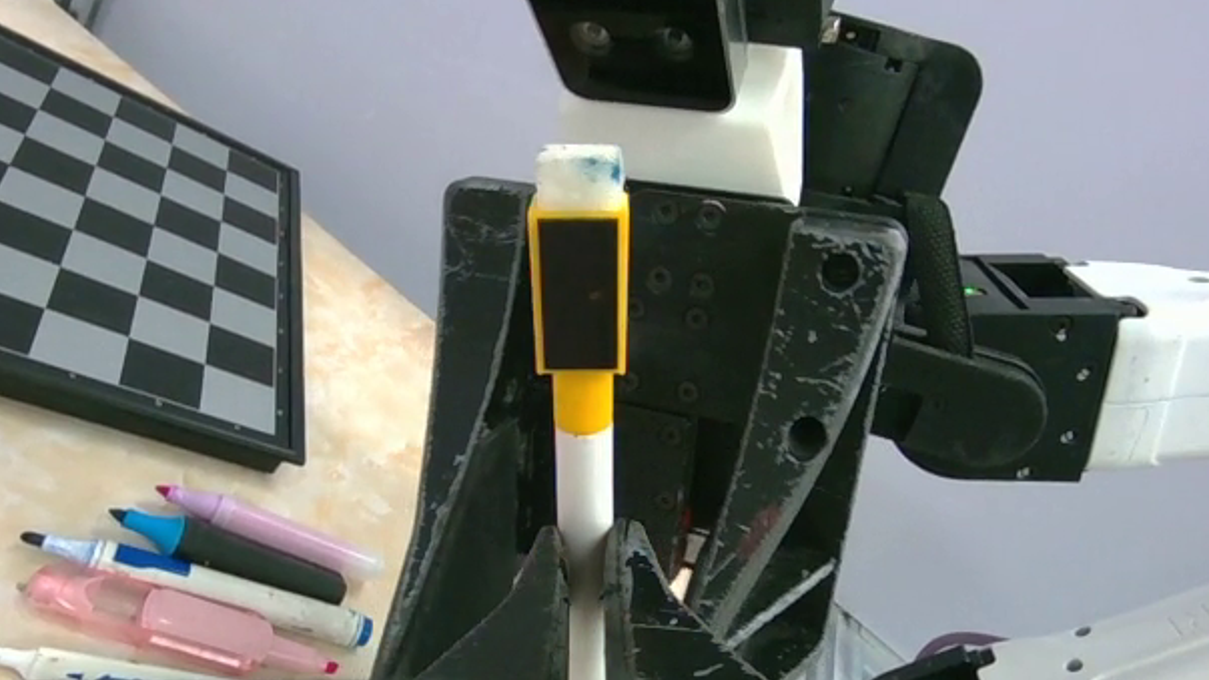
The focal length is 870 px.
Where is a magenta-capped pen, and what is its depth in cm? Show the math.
Pixel: (235, 516)
Endpoints: (157, 486), (378, 571)
Size in the image = √((378 - 157)² + (571 - 486)²) = 237 px
Actual size ≈ 10.2 cm
Distance from the camera = focal length × actual size / size in the image = 870 × 10.2 / 237 = 37.4 cm
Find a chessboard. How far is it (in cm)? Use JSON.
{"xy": [5, 231], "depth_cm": 40.6}
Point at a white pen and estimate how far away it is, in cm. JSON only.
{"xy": [295, 612], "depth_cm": 36.1}
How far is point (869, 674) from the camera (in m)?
0.66
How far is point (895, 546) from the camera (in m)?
0.68
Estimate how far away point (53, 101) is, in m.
0.51
